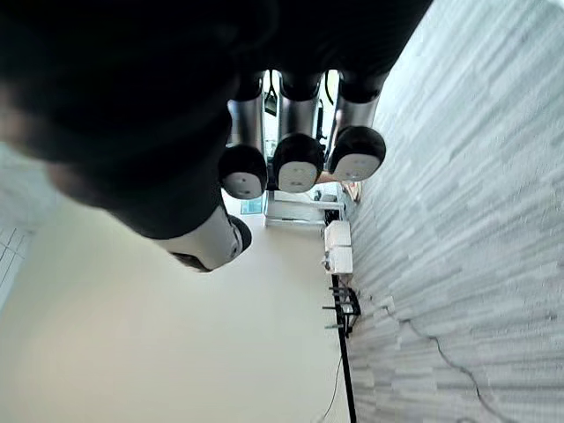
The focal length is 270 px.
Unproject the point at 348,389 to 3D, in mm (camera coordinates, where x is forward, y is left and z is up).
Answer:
(1972, -545, -1240)

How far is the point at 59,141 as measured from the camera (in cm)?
6.1

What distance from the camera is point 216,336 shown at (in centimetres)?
198.1

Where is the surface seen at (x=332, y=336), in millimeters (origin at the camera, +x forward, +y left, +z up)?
(2100, -455, -903)

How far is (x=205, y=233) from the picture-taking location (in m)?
0.15

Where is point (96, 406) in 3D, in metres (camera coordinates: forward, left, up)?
(1.687, 1.143, -1.185)

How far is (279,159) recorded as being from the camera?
0.15 m

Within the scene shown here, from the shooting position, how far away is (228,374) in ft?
6.16

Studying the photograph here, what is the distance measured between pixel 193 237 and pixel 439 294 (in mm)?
1255

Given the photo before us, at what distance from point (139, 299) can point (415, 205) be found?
197.1 cm

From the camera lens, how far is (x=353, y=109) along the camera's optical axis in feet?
0.42

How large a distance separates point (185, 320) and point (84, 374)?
70.3 centimetres

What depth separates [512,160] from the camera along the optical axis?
2.680 feet

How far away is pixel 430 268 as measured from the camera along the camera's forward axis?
3.845 feet

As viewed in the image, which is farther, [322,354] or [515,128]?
[322,354]

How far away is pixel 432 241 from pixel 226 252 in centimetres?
120.6

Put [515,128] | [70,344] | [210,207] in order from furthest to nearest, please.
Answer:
[70,344] > [515,128] > [210,207]

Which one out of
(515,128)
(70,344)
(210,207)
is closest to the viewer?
(210,207)

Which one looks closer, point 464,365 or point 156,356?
point 464,365

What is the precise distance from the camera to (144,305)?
2007 millimetres

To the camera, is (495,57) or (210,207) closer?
(210,207)

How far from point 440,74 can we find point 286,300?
175.7cm

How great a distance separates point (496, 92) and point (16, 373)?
9.612 ft
